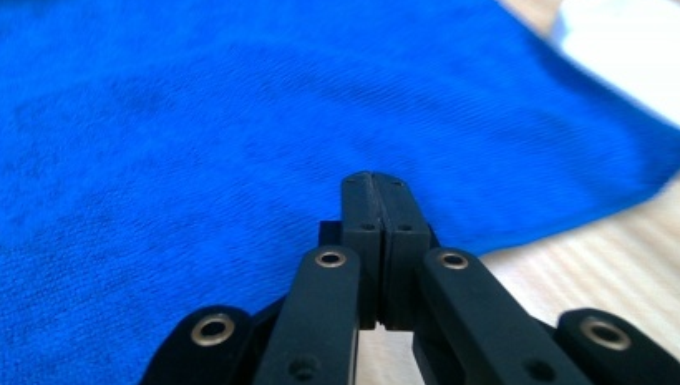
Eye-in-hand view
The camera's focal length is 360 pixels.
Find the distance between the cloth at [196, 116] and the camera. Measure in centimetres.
around 16.9 cm
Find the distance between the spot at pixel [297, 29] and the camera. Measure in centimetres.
around 20.6 cm
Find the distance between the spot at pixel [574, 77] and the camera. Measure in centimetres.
around 18.2 cm
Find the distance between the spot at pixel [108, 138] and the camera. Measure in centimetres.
around 16.2 cm
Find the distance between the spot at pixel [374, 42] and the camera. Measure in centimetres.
around 20.0 cm
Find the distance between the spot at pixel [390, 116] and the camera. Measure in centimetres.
around 16.9 cm
